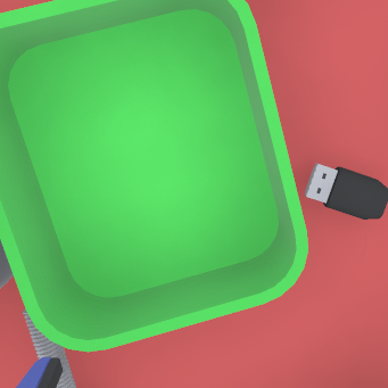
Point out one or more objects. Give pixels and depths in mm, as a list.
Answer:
- tray [130, 160]: 201 mm
- bolt [53, 351]: 201 mm
- plug [348, 191]: 195 mm

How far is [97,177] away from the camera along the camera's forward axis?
0.663ft

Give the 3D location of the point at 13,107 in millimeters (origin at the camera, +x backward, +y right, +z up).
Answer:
(-198, -67, 32)

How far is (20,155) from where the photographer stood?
0.631ft

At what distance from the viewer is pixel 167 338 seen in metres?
0.216

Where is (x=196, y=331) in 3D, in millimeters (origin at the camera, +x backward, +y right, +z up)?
(-216, 1, -58)

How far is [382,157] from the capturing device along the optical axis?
0.203m

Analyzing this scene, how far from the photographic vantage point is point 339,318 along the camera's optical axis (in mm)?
215

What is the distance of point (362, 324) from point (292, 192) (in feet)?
0.287

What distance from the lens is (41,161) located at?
201 millimetres

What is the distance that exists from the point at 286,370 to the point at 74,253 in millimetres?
103

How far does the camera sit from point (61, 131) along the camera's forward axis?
0.654 feet

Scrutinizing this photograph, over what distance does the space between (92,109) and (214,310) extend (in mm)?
88

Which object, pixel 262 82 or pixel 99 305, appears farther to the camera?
pixel 99 305

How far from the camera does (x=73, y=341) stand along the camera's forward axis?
17.3cm

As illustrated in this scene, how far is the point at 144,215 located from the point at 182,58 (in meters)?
0.063
